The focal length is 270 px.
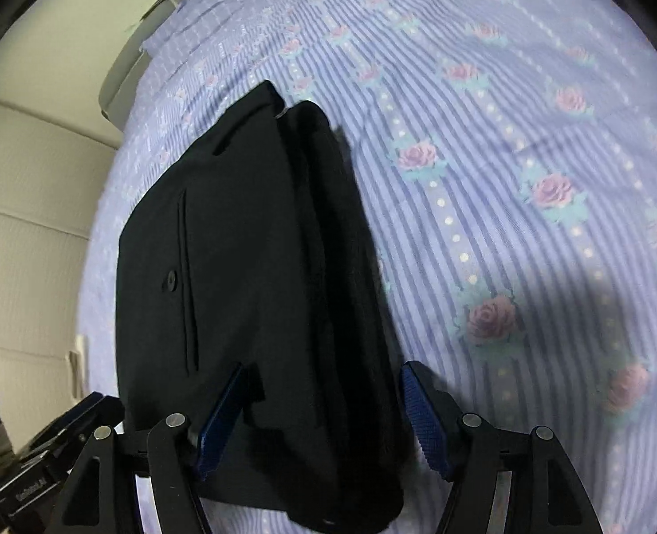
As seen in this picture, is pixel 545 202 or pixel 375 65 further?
pixel 375 65

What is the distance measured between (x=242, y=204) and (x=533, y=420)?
167mm

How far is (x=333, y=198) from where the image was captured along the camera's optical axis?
127mm

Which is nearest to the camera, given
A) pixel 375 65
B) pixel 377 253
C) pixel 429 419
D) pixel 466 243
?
pixel 429 419

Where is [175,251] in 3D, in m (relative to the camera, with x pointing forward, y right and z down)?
(0.178, -0.112, -0.013)

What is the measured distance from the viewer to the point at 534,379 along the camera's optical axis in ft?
0.222

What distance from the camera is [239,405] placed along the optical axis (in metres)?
0.092

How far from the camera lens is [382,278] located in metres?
0.111

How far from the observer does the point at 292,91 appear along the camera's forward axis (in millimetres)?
181

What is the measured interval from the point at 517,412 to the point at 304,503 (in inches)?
3.81

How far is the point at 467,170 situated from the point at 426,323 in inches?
2.54

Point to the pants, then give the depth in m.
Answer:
(240, 269), 0.138 m

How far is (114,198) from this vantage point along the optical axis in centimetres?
49.8

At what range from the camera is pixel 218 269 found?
0.488 feet

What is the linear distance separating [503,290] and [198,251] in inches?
6.55

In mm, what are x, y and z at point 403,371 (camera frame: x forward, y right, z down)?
(95, 29, 39)

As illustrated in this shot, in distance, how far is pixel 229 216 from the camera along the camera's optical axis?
0.149 m

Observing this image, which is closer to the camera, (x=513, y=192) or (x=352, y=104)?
(x=513, y=192)
